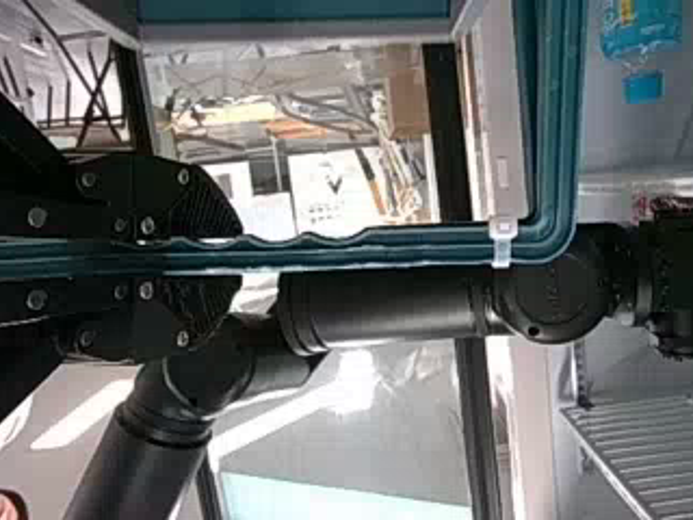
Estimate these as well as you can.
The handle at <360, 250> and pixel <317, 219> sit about 1254 millimeters from each other.
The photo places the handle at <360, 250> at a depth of 150 millimeters.
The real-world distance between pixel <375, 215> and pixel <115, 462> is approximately 1086 millimeters.
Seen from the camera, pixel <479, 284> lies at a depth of 296 millimeters.
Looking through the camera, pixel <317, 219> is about 1395 millimeters away.
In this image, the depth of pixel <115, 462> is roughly 323 millimeters.
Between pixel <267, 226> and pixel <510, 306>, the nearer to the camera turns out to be pixel <510, 306>.
